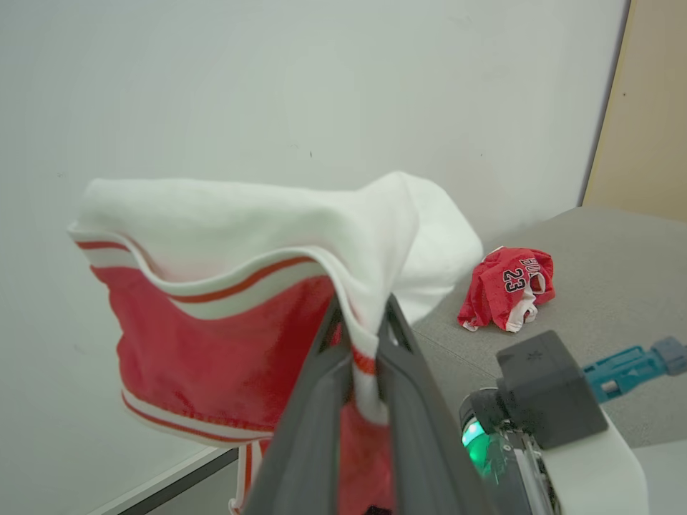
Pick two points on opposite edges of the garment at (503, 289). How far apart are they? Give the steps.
Physical size ~ 14.1 cm
Opposite edges: (469, 288), (554, 291)
Apparent size = sqrt((554 - 469)**2 + (291 - 288)**2) = 85 px
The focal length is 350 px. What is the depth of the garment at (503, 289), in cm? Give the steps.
Distance = focal length * physical size / apparent size = 350 * 14.1 / 85 = 58.1 cm
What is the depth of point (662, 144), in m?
1.068
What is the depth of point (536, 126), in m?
1.084
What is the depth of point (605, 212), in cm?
103.8
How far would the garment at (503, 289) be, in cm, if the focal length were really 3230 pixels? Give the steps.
Distance = focal length * physical size / apparent size = 3230 * 14.1 / 85 = 535.8 cm
